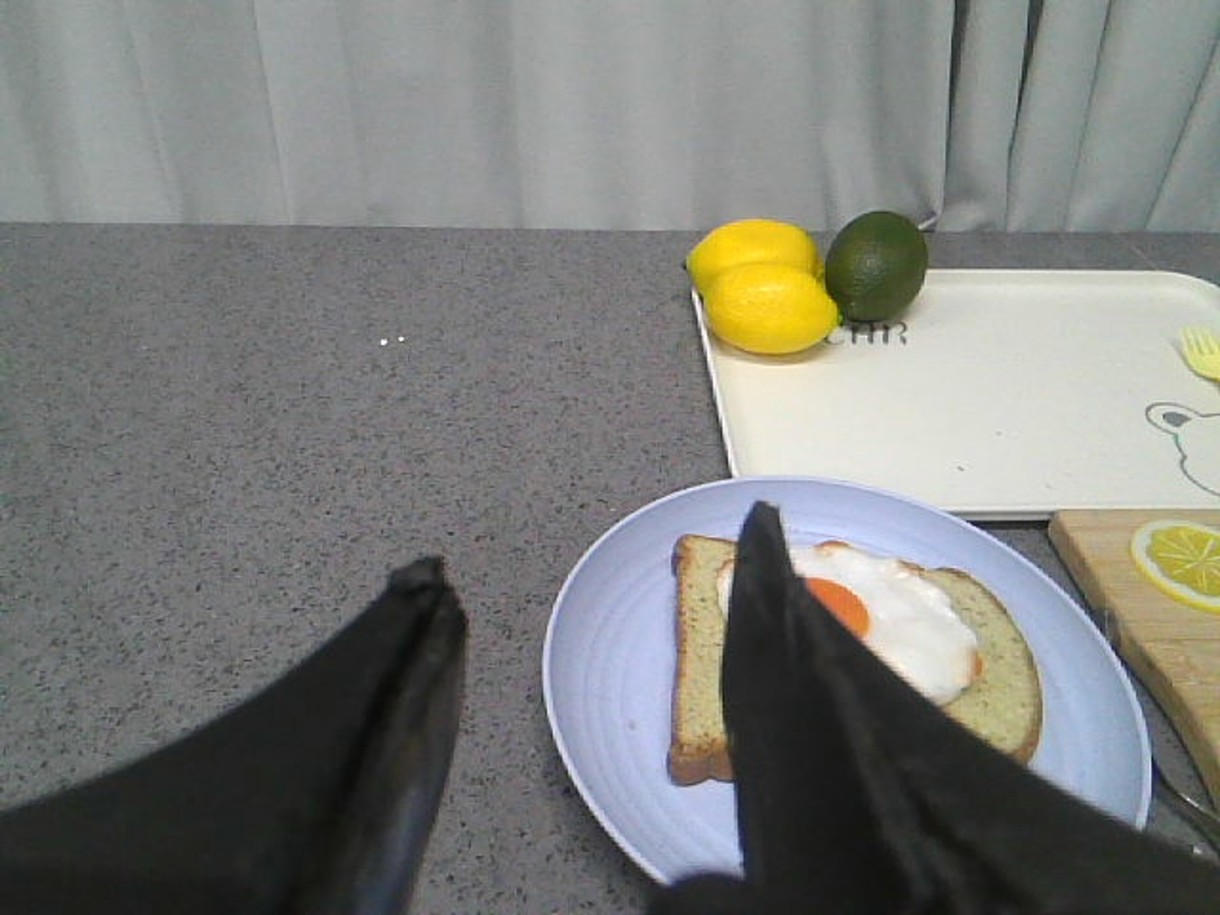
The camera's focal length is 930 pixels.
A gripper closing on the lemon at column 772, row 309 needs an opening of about 2.2 inches.
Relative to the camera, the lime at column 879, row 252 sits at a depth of 23.9 inches.
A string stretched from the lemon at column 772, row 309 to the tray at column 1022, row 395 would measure 6.3 inches.
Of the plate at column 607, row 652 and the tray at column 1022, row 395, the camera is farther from the tray.
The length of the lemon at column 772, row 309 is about 3.2 inches.
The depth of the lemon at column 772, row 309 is 22.5 inches.
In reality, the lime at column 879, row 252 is 2.5 inches wide.
